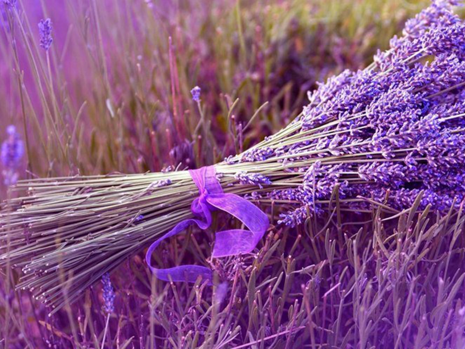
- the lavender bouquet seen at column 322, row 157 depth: 20.3 in
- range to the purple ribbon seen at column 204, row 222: 20.3 in
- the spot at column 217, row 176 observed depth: 20.3 in
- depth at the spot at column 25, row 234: 19.5 in
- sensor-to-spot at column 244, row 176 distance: 19.7 in
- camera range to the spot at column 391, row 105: 19.4 in
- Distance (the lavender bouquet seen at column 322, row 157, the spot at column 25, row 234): 8.4 in
